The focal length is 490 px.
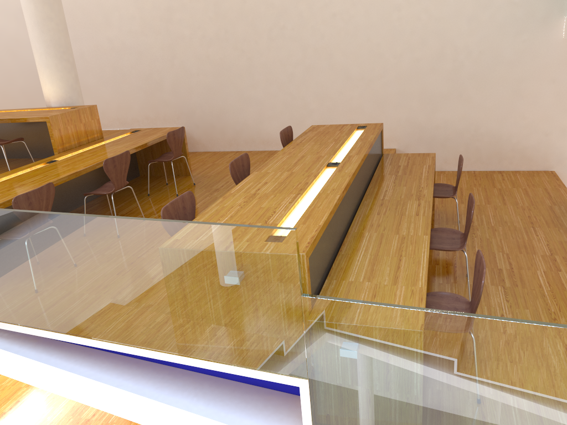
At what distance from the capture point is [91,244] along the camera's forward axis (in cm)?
256

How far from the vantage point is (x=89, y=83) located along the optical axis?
7.56 meters

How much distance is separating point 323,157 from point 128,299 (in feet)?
6.36

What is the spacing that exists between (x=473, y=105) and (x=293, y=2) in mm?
2613

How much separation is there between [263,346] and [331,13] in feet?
16.4

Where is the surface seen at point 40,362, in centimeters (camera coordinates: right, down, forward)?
(-149, 92, 301)

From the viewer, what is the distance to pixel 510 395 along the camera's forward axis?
1978 mm

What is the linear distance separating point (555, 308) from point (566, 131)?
11.3 ft

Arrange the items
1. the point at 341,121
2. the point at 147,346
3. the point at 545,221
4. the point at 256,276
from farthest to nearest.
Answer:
the point at 341,121, the point at 545,221, the point at 147,346, the point at 256,276

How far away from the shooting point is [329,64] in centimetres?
640

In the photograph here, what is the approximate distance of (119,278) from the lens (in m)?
2.57

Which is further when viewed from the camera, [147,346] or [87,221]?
[147,346]

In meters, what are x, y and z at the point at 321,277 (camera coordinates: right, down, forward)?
(0.21, 0.35, 2.62)

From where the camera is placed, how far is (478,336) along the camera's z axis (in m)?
1.94

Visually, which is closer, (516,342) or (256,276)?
(516,342)

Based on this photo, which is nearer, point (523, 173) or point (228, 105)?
point (523, 173)

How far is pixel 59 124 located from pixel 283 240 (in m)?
3.86

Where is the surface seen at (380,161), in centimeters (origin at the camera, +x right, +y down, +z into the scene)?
(95, -50, 483)

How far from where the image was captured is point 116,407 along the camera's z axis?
2.88 m

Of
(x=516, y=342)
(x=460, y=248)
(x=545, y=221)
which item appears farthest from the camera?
(x=545, y=221)

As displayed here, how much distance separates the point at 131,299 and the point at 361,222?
159 cm

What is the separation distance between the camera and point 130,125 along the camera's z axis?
761cm

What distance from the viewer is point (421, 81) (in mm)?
6148
